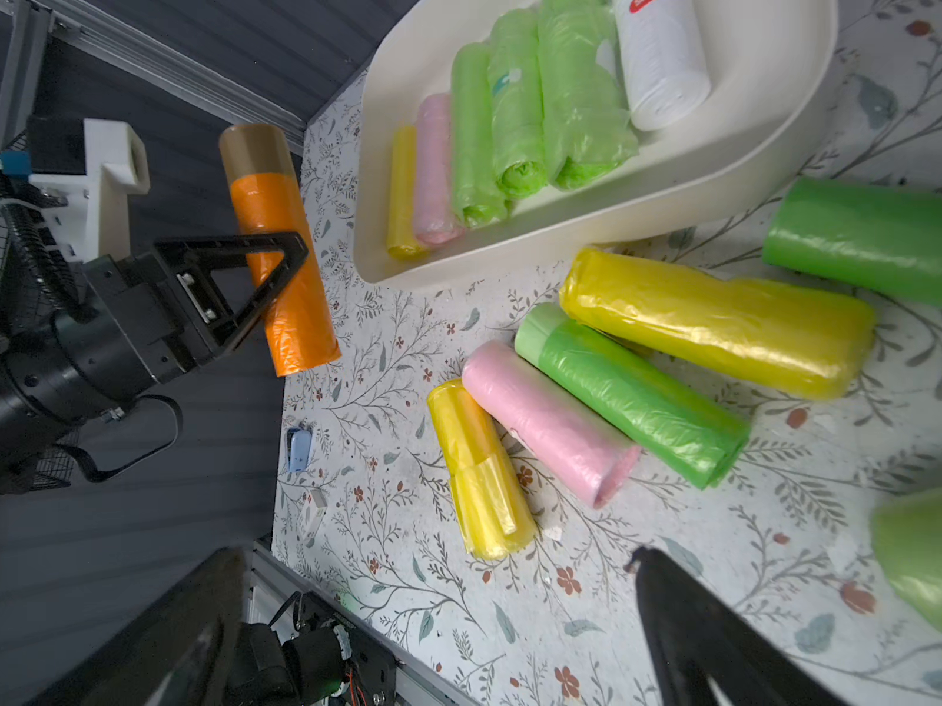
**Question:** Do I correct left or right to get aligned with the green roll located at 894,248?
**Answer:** Confirmed: right.

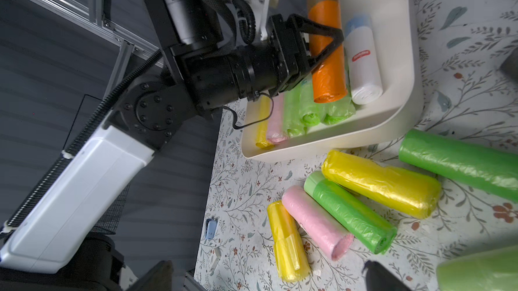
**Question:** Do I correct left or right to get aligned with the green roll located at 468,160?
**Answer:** Confirmed: right.

